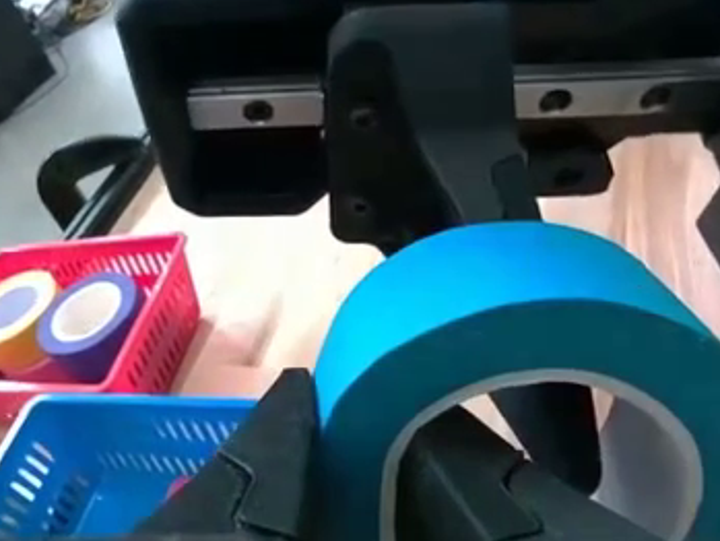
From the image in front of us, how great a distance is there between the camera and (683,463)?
0.09 metres

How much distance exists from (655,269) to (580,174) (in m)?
0.20

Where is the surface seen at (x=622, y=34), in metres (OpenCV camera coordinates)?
(0.050, -0.046, 0.137)

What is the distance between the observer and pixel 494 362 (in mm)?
78

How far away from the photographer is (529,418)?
10.5cm

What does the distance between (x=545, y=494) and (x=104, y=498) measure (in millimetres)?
306

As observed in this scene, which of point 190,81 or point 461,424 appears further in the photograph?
point 190,81

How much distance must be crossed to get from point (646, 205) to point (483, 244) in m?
0.32

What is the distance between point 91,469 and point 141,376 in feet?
0.17

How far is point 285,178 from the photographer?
15.7 cm

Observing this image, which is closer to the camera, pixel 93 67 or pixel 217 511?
pixel 217 511

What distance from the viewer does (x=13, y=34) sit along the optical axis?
9.935 ft

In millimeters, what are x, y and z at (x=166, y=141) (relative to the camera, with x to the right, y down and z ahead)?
(-40, -27, 135)

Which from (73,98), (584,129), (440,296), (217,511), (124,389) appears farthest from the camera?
(73,98)

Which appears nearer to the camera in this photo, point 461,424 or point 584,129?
point 461,424

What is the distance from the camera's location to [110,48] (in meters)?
3.44

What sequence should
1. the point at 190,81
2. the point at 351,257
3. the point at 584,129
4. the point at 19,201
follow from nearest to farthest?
the point at 190,81
the point at 584,129
the point at 351,257
the point at 19,201

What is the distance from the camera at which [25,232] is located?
2318 mm

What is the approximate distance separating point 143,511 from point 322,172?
0.740 feet

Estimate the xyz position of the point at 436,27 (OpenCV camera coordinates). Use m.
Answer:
(0.012, -0.038, 0.109)

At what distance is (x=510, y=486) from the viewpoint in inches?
2.76

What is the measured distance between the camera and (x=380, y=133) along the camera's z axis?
125 mm

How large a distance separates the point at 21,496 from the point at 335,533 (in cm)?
26.4
